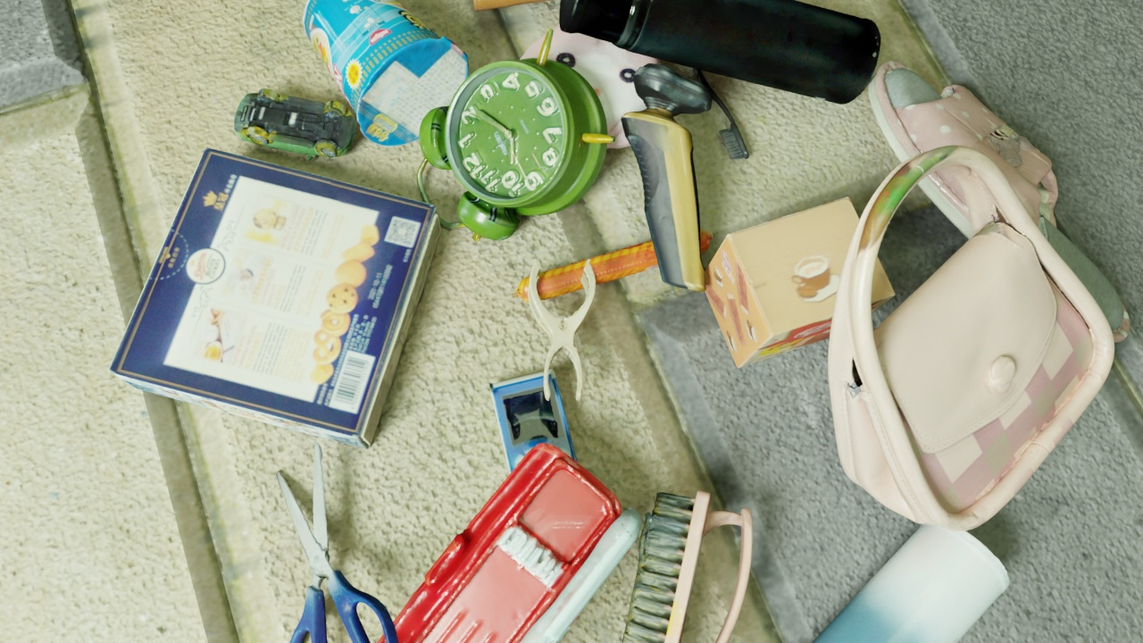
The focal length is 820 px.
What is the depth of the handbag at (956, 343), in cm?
52.6
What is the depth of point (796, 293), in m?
0.548
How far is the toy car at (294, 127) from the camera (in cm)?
64.0
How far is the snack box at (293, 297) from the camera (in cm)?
59.5
